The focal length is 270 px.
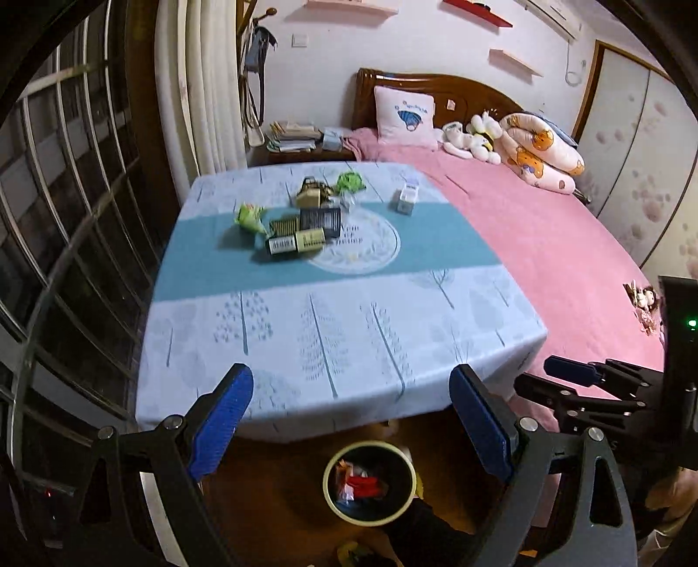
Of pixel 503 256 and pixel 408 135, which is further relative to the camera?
pixel 408 135

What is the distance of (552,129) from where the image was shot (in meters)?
1.08

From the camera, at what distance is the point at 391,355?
33.5cm

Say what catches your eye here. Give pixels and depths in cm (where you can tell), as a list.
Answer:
- table (332,323): 35.9 cm
- small white box (406,199): 53.9 cm
- barred window (53,218)
- green wrapper (250,216): 40.3 cm
- round yellow-rimmed bin (328,493)

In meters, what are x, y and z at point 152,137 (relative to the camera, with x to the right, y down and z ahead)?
(-0.622, -0.498, 0.574)

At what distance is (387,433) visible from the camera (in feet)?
2.77

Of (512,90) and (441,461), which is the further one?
(512,90)

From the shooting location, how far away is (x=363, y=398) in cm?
30.0

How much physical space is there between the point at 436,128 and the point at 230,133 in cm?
129.0

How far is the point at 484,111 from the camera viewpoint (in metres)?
1.39

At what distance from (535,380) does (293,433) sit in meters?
0.32

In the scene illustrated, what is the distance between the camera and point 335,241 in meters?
0.47

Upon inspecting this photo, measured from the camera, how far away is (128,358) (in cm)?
54.0

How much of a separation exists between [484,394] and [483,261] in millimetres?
465

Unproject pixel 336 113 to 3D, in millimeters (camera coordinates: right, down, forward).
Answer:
(-74, -1098, 1369)

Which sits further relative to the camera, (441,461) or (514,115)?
(514,115)

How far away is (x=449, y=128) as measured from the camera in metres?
1.40

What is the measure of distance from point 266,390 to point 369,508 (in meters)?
0.61
